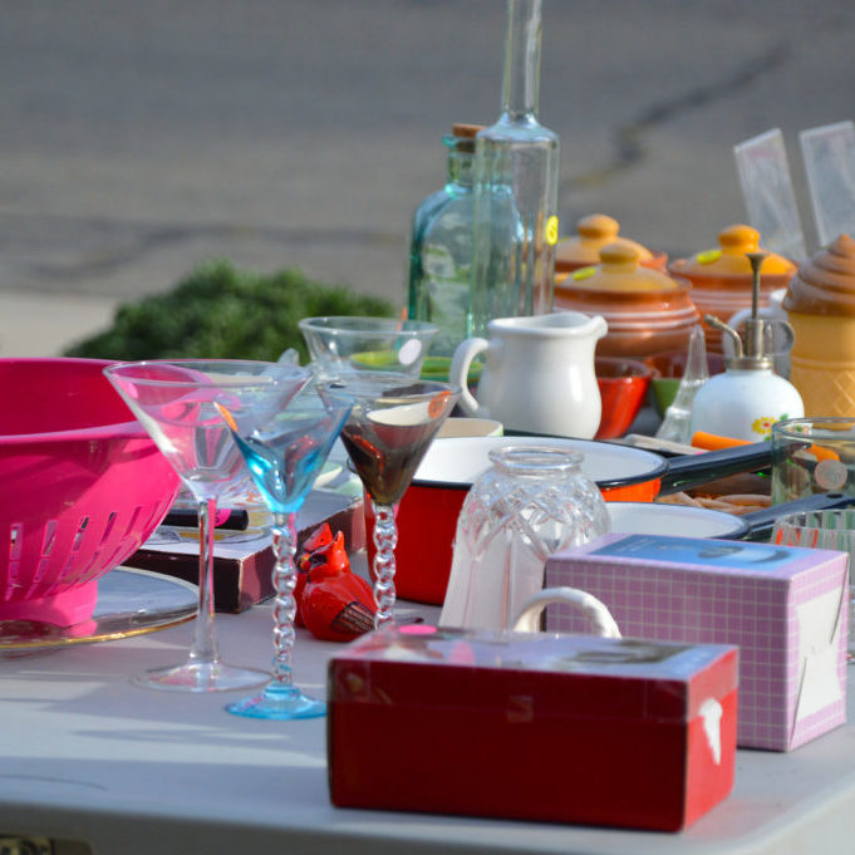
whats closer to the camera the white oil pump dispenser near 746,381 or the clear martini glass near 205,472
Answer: The clear martini glass.
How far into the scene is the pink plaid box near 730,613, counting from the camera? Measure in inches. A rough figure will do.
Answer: About 43 inches.
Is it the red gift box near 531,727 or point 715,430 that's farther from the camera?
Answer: Point 715,430.
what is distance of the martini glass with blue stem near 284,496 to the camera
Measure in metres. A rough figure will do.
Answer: About 1.12 metres.
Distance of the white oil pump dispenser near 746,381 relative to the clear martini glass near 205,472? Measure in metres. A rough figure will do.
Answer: About 0.75 metres.
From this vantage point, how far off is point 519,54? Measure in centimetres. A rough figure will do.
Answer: About 192 centimetres.
